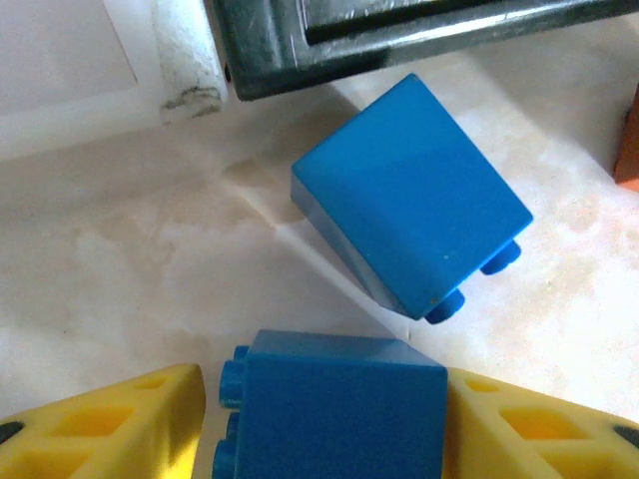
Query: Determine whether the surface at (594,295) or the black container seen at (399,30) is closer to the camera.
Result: the black container seen at (399,30)
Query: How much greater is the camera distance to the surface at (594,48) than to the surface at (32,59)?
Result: 4.8 centimeters
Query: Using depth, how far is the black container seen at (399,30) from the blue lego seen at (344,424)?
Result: 7.6 centimeters
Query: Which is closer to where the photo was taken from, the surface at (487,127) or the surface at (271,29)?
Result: the surface at (271,29)
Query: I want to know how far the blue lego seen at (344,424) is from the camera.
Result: 7.1 centimeters
